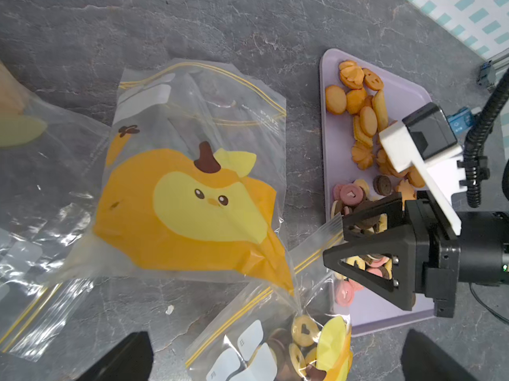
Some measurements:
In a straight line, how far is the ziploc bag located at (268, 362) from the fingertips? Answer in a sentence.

The ziploc bag located at (268, 362) sits 5.8in from the gripper's fingertips.

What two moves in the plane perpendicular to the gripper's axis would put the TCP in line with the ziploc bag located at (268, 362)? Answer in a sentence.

The in-plane displacement from the gripper axis to the ziploc bag located at (268, 362) amounts to 0.2in to the left and 4.9in down.

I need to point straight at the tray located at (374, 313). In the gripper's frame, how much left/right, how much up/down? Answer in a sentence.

The in-plane displacement from the gripper axis to the tray located at (374, 313) amounts to 5.5in to the right and 8.4in down.

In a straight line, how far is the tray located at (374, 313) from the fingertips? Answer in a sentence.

The tray located at (374, 313) sits 12.8in from the gripper's fingertips.

